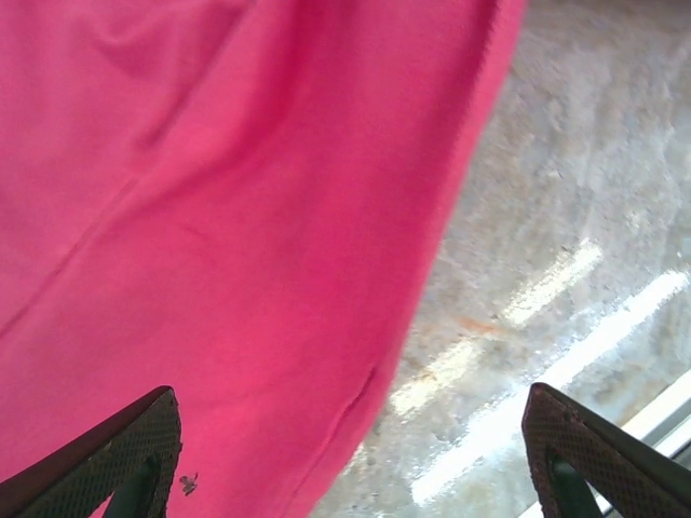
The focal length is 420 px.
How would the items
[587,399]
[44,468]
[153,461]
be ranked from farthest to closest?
[587,399] > [153,461] > [44,468]

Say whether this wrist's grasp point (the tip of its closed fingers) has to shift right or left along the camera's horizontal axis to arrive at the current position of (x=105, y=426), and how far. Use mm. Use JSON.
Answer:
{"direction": "left", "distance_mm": 43}

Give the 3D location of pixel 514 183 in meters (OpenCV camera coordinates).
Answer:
(0.102, -0.047, 0.253)

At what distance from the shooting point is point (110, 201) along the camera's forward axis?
0.263m

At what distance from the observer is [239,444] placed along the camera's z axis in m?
0.249

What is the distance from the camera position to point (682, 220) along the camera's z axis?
247 millimetres

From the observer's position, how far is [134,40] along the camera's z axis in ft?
0.883

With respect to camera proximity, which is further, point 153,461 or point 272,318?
point 272,318

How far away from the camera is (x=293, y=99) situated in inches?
10.15

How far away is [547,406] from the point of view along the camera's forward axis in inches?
3.27

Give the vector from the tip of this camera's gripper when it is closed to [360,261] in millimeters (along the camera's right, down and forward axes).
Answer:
(8, -34, 156)

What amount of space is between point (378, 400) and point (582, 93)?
22.3cm

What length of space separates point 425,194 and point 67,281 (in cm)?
22.7

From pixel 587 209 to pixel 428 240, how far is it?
0.097m

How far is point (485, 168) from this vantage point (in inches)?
10.01

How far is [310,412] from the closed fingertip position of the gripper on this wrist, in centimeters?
16.4

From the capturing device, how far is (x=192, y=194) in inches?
10.15

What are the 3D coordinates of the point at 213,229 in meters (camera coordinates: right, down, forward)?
(-0.080, -0.021, 0.257)

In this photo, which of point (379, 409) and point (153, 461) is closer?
point (153, 461)

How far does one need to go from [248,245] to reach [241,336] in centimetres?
5.5

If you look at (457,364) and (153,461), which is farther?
(457,364)

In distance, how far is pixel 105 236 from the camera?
26.1cm

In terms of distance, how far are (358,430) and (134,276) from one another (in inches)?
6.48

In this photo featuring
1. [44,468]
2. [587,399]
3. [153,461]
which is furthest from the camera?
[587,399]

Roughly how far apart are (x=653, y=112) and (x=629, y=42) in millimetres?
46

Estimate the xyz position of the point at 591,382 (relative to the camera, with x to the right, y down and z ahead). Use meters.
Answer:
(0.144, 0.070, 0.244)

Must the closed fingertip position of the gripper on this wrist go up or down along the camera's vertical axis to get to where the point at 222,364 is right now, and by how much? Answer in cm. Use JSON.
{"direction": "down", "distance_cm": 2.8}
